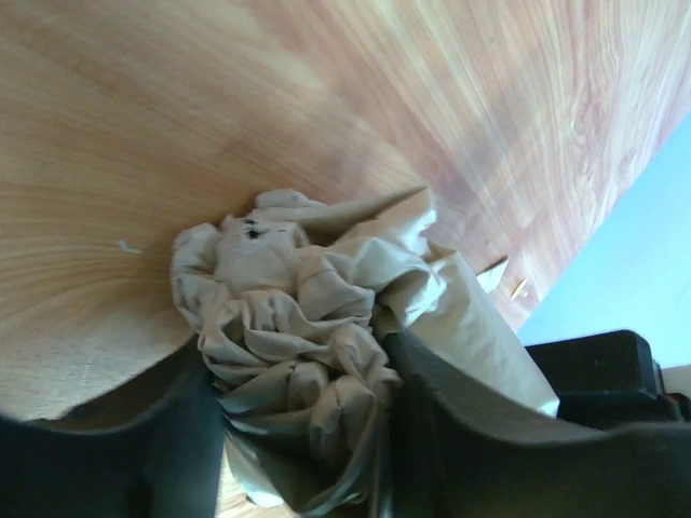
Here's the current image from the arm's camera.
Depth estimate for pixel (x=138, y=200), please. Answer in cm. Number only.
10.0

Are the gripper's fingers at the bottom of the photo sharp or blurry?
Blurry

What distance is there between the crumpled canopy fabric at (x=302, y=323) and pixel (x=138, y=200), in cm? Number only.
4.6

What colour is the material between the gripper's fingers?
Beige

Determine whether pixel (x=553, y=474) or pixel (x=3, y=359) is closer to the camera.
pixel (x=553, y=474)

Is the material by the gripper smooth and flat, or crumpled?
Crumpled and bunched up

